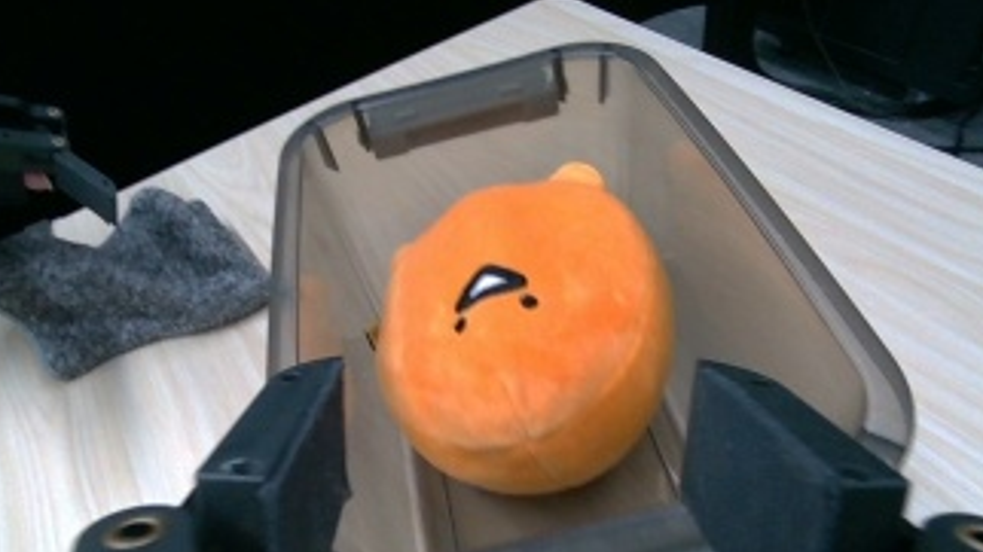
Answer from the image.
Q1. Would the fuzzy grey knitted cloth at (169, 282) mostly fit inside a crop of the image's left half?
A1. Yes.

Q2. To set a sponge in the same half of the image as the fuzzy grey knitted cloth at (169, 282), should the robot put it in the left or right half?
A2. Left.

